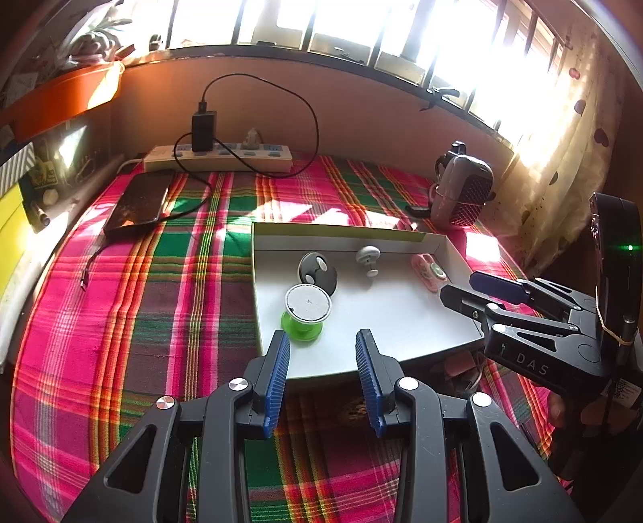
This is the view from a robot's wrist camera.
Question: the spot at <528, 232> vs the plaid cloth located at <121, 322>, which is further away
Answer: the spot at <528, 232>

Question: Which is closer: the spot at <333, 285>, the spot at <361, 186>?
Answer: the spot at <333, 285>

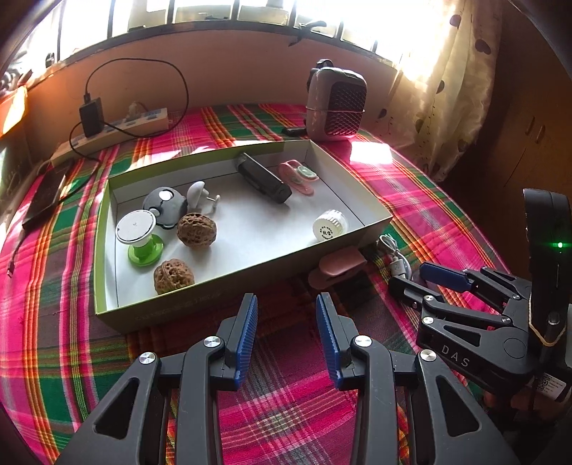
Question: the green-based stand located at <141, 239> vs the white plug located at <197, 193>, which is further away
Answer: the white plug

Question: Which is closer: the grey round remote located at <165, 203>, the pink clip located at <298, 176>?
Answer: the grey round remote

